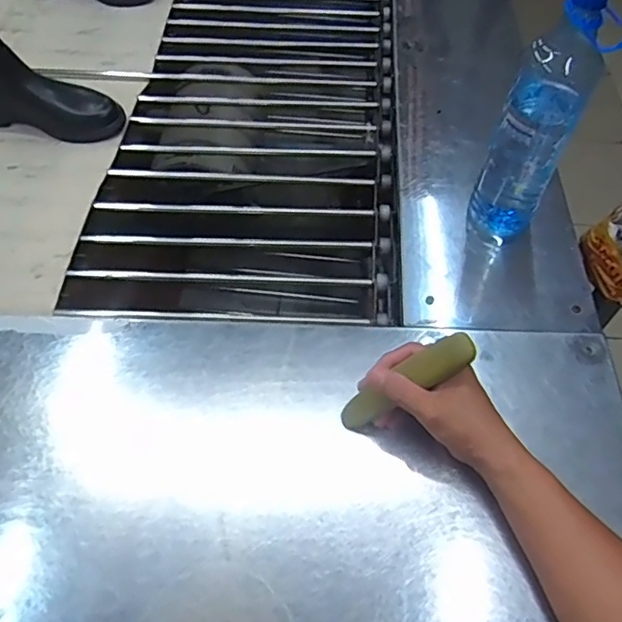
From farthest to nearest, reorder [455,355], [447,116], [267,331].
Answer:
1. [447,116]
2. [267,331]
3. [455,355]

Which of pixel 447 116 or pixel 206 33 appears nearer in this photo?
pixel 206 33

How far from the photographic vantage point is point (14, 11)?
1.025 meters

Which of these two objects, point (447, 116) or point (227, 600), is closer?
point (227, 600)

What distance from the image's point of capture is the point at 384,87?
900mm

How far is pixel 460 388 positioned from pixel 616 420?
0.622ft

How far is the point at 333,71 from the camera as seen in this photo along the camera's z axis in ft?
3.182

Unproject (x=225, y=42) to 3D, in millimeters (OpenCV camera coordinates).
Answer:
(-162, -509, 1024)

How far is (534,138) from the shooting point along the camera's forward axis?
0.562 m

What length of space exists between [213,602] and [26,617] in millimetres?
153

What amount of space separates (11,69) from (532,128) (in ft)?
2.282

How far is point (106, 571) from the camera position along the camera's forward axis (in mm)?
517

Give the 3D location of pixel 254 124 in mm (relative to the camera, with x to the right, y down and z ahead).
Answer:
(-95, -315, 922)

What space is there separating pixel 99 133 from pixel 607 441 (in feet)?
2.571

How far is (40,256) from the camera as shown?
75.3cm

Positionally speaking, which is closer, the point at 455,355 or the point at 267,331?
the point at 455,355

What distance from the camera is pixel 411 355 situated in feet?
1.701

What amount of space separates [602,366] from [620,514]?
147 mm

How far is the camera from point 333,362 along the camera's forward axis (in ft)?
1.987

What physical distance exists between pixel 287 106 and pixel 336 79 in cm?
10.1

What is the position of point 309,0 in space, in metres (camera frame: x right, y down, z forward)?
(-0.003, -0.636, 1.088)

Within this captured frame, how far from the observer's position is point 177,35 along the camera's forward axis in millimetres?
1012

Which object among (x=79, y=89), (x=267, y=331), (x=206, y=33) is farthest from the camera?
(x=206, y=33)
